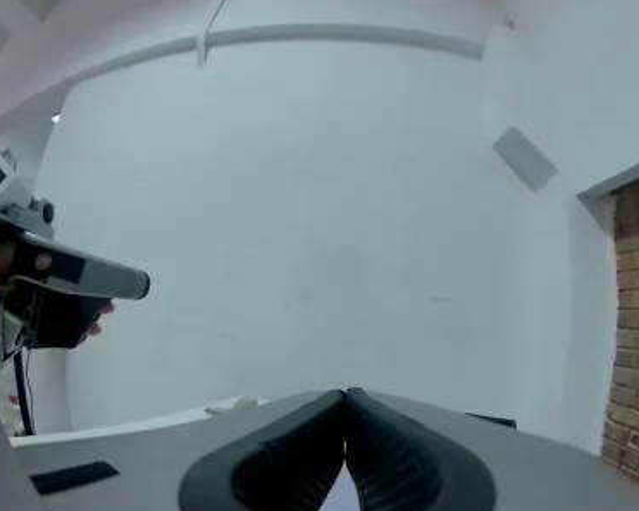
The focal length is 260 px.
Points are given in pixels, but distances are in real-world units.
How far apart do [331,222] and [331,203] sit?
0.071 m

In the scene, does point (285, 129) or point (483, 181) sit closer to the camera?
point (483, 181)

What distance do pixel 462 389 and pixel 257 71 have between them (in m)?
1.567

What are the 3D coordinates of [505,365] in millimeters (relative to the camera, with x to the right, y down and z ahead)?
(660, 399, 756)

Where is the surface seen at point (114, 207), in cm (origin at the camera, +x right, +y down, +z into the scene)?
(-94.7, -22.1, 103.9)

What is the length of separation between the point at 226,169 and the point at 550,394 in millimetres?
1444

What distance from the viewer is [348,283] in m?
0.868

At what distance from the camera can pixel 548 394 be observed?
62.2 cm

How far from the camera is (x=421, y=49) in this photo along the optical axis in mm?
994

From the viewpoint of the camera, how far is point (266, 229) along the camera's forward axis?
3.053ft

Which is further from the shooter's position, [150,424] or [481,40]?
[481,40]

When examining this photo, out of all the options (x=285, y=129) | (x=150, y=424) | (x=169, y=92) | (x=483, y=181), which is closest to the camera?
(x=150, y=424)

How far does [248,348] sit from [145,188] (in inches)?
32.30

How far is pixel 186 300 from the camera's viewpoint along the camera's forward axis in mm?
926

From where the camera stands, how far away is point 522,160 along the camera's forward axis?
79.5cm

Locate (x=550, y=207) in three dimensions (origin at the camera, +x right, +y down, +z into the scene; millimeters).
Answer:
(839, -181, 739)

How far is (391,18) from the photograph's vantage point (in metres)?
0.965

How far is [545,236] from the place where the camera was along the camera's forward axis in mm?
760

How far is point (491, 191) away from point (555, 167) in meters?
0.256

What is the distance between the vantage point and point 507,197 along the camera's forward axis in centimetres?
85.0

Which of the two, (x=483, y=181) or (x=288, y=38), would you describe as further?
(x=288, y=38)

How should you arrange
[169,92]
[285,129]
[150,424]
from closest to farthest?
[150,424] → [285,129] → [169,92]

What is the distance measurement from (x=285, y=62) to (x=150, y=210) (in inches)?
35.02
